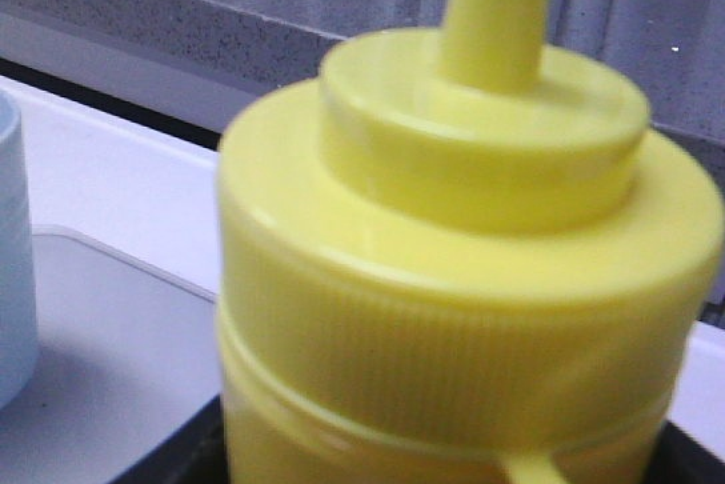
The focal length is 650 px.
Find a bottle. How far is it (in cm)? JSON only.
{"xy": [472, 252], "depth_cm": 6.4}
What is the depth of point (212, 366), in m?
0.22
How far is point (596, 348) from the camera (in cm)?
6.5
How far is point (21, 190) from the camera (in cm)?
17.3
